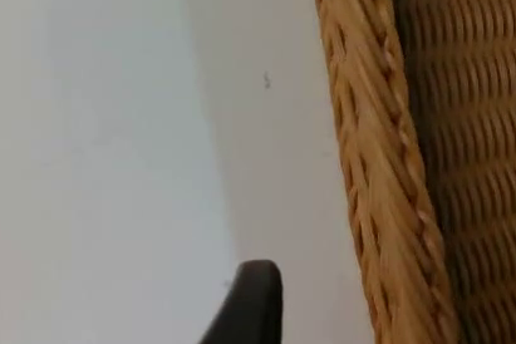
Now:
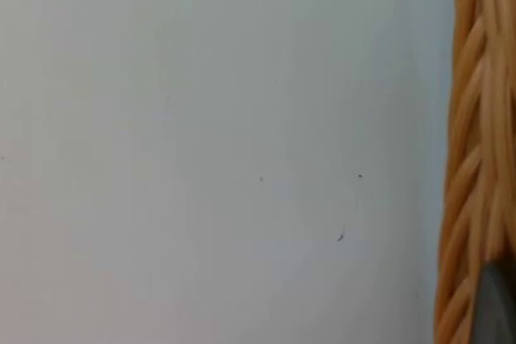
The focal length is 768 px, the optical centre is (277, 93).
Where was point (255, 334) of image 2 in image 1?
out of view
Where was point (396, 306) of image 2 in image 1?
out of view
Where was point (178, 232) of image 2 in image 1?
out of view
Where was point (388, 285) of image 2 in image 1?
out of view
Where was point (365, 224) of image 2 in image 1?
out of view
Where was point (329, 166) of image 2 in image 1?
out of view
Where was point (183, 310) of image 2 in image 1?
out of view
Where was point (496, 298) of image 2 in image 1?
on the gripper
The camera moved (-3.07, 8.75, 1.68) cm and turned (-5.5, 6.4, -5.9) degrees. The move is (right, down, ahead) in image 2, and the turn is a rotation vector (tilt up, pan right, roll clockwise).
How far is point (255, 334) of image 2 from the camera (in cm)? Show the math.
Same point in image 1: out of view, so can't triangulate
Estimated depth ≈ 26.1 cm
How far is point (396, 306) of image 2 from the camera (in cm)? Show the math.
Same point in image 1: out of view, so can't triangulate
Estimated depth ≈ 29.7 cm
